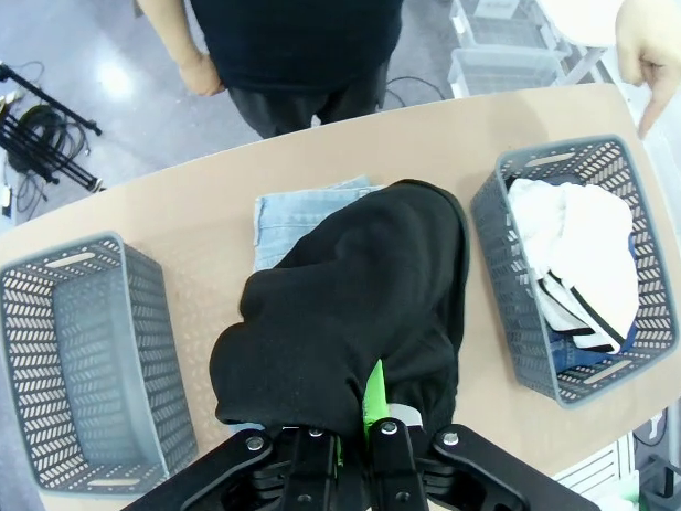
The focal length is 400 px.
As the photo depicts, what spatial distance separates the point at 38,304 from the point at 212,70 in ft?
1.628

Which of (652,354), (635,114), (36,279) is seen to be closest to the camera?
(652,354)

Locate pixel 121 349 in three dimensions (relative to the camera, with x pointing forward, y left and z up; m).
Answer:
(0.491, 0.306, -0.131)

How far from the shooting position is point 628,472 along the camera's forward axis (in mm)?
597

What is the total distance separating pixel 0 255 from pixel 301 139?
1.863ft

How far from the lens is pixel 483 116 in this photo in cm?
56.2

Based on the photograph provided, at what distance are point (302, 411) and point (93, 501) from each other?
2.021 feet

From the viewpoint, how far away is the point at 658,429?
1.312 m

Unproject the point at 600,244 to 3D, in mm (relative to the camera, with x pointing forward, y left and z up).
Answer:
(386, -295, 13)

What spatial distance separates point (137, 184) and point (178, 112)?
3.789 feet

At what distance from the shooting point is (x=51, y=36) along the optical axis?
5.308ft

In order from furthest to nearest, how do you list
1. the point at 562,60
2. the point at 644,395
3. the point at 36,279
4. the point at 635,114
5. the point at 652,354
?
the point at 562,60 → the point at 635,114 → the point at 644,395 → the point at 36,279 → the point at 652,354

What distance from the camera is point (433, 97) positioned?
154.1 cm

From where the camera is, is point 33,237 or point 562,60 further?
point 562,60

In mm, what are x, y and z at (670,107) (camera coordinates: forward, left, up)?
(1246, -1473, 664)

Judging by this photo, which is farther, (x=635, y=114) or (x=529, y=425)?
(x=635, y=114)

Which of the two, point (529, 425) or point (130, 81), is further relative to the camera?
point (130, 81)

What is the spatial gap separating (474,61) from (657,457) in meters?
2.011

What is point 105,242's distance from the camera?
40.8 cm

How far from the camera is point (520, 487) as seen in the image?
0.250ft

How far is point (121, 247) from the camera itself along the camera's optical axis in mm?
393

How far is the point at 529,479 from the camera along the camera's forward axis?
0.078 meters

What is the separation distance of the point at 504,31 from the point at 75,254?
6.567ft
